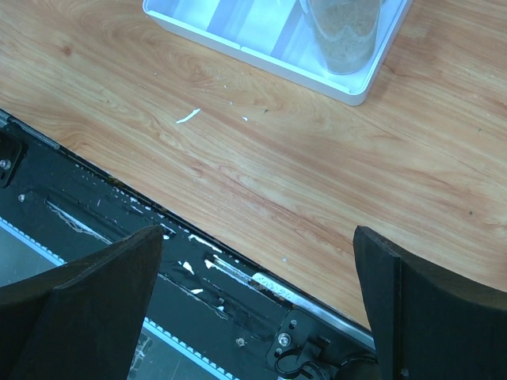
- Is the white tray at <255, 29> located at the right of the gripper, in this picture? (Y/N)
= N.
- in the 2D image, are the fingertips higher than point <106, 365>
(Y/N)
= Y.
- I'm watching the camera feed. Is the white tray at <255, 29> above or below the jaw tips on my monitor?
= Above.
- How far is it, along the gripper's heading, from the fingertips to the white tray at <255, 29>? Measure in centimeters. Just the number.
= 30.6
